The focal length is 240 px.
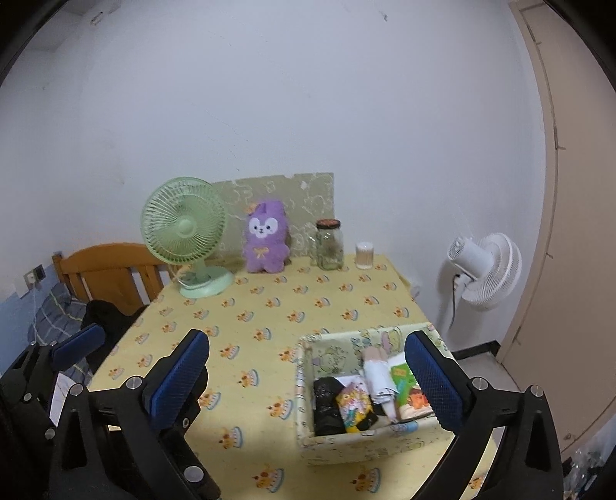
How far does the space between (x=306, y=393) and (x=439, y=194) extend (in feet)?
2.583

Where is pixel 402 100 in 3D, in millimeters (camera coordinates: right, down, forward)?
(318, -542, 594)

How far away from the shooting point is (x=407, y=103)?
0.598 m

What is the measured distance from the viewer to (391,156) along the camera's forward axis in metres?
0.679

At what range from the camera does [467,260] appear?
2.081ft

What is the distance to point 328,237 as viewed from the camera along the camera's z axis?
67.2 centimetres

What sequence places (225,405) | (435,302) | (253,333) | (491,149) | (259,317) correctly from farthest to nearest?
(435,302) > (491,149) > (259,317) > (253,333) > (225,405)

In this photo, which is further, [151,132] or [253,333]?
[151,132]

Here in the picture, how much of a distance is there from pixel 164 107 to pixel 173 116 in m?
0.059

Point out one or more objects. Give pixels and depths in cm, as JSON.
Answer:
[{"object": "open fabric box", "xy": [339, 442], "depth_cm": 16.9}, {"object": "table", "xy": [269, 330], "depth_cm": 47.2}, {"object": "small pale cup", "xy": [364, 255], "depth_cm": 68.7}, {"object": "patterned board", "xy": [308, 207], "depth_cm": 75.3}, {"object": "green desk fan", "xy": [184, 234], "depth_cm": 48.6}, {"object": "purple plush toy", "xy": [265, 237], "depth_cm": 68.3}]

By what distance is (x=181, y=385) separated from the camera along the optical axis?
0.246ft

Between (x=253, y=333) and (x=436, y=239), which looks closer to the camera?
(x=253, y=333)

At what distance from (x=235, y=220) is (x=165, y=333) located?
440 millimetres

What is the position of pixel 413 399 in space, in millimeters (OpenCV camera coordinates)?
(119, 149, 213)

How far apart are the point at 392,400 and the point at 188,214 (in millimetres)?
520

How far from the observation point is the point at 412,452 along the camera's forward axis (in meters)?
0.209

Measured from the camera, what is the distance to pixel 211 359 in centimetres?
39.6

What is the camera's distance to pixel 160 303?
22.58 inches
